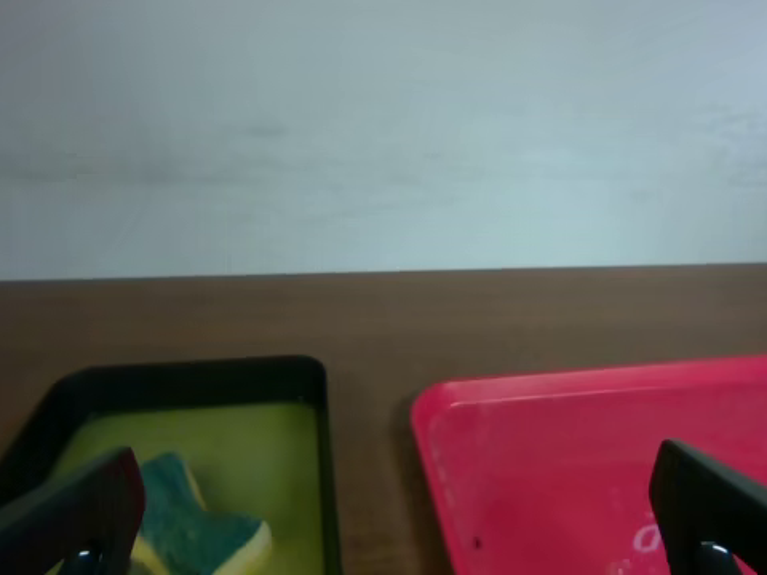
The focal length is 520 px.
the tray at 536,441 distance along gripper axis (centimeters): 21.9
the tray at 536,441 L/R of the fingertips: right
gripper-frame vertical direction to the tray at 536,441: down
